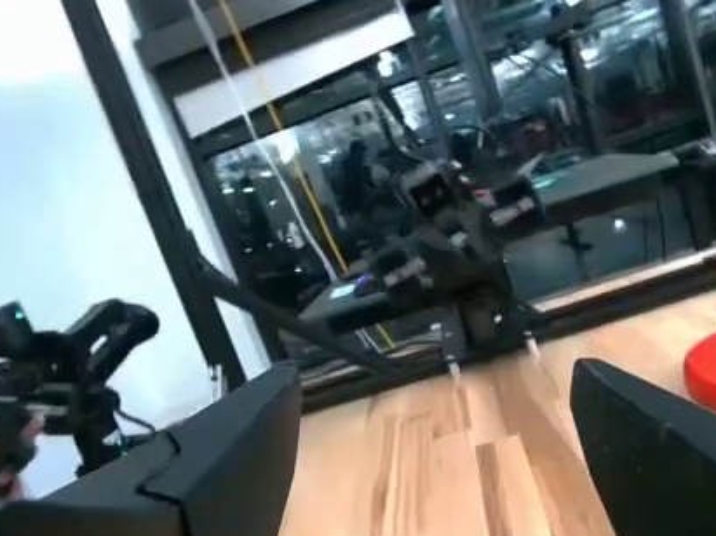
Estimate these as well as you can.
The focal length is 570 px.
Distance of the spot at (422, 533) from the lens? A rough figure will do. -> 0.4 metres or so.
How much distance lies between the spot at (650, 190) and the spot at (222, 58), point to point? A rough figure will do. -> Around 3.3 metres, point to point.
Using depth, how far is the spot at (288, 140) from the spot at (699, 166)? A rough figure will do. -> It's about 2.4 metres.
the spot at (699, 166) or the spot at (152, 79) nearer to camera -> The closer one is the spot at (699, 166).
Relative to the camera, is the spot at (650, 190) nearer than the spot at (326, 199)? (yes/no) -> yes
How far does the camera sit from the spot at (222, 58)? A rough figure will do. -> It's about 3.7 metres away.
